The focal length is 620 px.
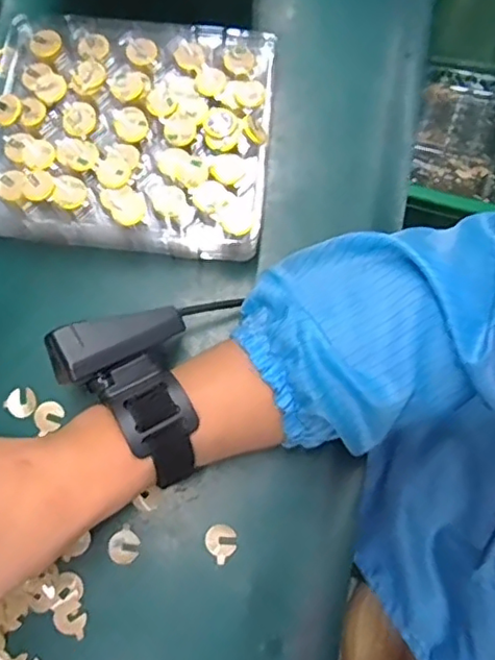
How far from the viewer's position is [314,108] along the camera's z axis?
432 millimetres

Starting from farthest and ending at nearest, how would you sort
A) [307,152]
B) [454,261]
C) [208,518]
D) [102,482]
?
[307,152] > [208,518] > [454,261] > [102,482]

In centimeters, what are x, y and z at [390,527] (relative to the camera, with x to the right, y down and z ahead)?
(11.5, 15.9, 51.3)

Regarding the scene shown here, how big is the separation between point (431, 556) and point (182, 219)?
33.3 centimetres

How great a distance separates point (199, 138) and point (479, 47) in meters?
0.595

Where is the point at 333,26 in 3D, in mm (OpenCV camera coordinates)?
(66, -231, 458)

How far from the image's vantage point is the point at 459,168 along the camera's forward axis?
0.728 metres

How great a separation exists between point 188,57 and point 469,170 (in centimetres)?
45.6

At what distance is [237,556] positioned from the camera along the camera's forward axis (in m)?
0.354

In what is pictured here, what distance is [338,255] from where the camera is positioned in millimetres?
350

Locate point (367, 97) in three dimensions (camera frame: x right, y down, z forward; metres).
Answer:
(0.085, -0.165, 0.431)

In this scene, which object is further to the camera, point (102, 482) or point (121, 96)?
point (121, 96)

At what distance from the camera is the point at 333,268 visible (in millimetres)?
347

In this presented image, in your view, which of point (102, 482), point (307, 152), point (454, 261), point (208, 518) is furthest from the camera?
point (307, 152)

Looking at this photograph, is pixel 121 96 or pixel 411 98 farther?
pixel 411 98

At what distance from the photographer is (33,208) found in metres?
0.361

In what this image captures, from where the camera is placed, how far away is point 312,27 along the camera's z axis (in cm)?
45.5

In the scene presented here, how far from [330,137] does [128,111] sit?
14.3 cm

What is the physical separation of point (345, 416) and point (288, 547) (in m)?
0.094

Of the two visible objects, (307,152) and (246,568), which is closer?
(246,568)

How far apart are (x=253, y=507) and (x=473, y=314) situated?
16.3 cm

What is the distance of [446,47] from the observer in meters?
0.816

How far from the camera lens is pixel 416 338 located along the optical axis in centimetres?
32.1
